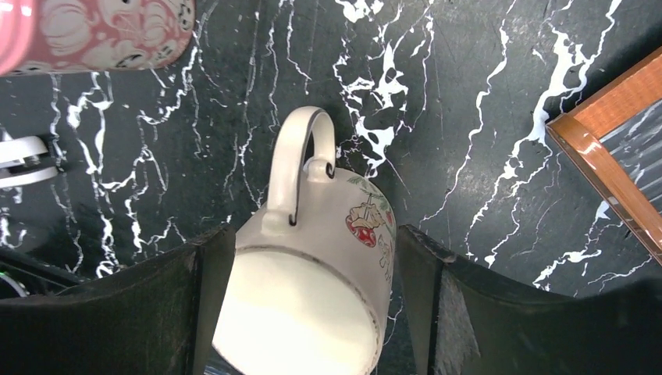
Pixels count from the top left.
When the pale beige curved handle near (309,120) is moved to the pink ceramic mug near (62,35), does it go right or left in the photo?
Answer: Left.
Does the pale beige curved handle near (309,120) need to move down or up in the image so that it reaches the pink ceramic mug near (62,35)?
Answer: Up.
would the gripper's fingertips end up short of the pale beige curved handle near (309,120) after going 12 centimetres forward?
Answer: No.
